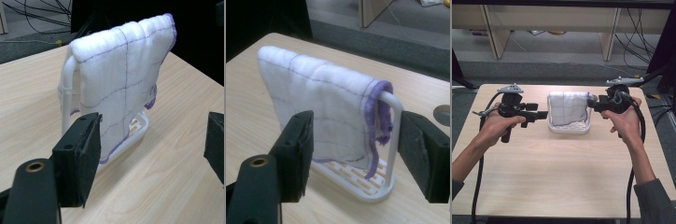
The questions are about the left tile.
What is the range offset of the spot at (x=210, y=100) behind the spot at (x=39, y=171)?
38.8 centimetres
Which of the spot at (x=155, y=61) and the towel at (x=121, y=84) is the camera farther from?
The spot at (x=155, y=61)
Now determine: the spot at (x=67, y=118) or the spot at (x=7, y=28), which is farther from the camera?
The spot at (x=7, y=28)
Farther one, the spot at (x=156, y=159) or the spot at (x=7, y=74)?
The spot at (x=7, y=74)
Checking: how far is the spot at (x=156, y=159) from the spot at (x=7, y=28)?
160.4 centimetres
